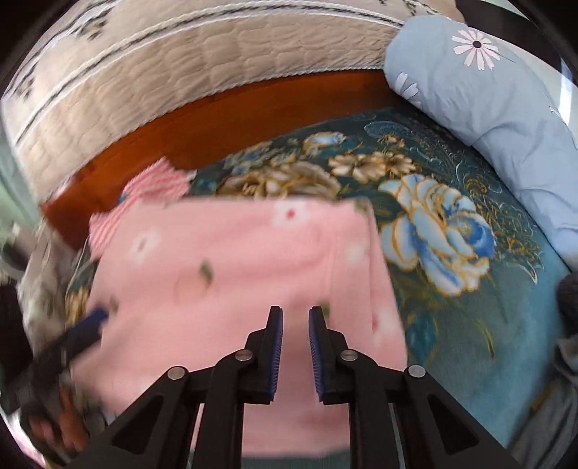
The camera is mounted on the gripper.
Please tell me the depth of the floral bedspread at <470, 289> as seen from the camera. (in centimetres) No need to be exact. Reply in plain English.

The distance between the lens and the floral bedspread at <470, 289> is 18 centimetres.

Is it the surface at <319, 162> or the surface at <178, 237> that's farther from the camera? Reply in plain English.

Of the pair the surface at <319, 162> and the surface at <178, 237>, the one farther out is the surface at <319, 162>.

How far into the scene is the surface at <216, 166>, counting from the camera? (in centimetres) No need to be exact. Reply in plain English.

The surface at <216, 166> lies at roughly 38 centimetres from the camera.

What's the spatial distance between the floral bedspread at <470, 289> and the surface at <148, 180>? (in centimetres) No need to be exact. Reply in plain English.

The distance from the floral bedspread at <470, 289> to the surface at <148, 180> is 50 centimetres.

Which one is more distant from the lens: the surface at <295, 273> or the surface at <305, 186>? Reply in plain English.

Of the surface at <295, 273> and the surface at <305, 186>, the one with the larger depth is the surface at <305, 186>.

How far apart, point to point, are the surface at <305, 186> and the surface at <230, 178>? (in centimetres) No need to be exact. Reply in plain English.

Measured in 3D, the distance from the surface at <305, 186> to the surface at <230, 178> is 13 centimetres.

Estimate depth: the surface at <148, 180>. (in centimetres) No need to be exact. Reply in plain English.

From the viewpoint of this photo, the surface at <148, 180> is 32 centimetres away.

